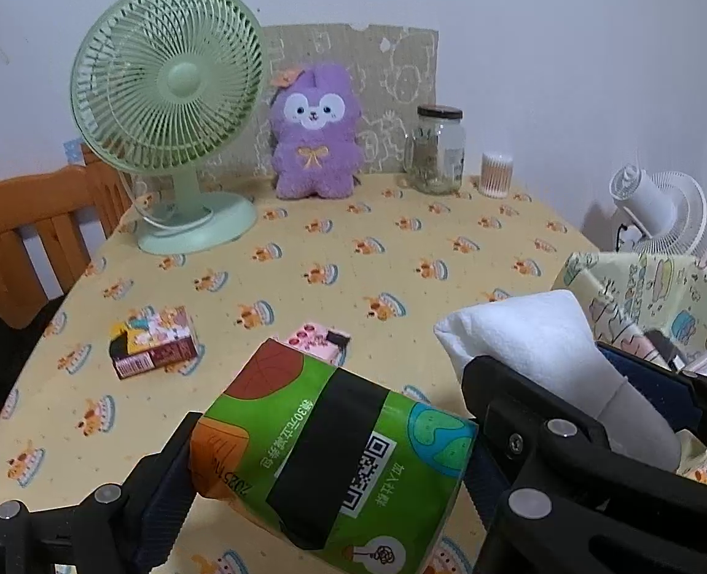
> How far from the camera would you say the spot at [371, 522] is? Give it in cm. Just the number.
7.7
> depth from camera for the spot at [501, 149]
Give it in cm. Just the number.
70.1
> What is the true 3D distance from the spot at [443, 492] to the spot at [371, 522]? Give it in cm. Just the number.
2.0
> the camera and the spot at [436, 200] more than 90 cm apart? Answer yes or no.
no
